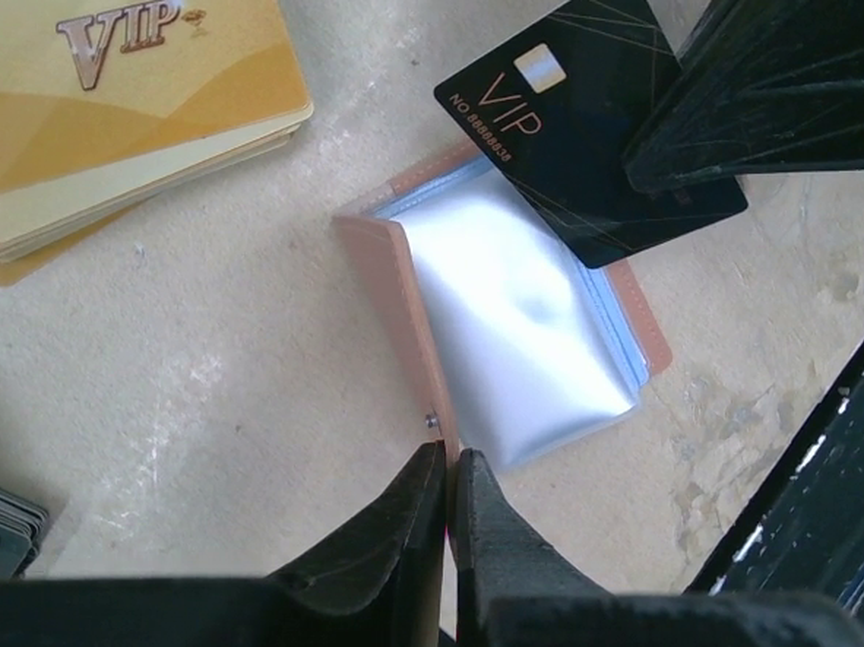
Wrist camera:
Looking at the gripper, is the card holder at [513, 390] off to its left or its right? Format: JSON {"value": "right"}
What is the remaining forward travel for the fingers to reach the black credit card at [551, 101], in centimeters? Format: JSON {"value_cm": 7.3}
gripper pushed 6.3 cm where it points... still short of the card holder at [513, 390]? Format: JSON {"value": false}
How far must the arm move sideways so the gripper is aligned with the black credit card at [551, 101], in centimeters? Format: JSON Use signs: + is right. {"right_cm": 2.5}
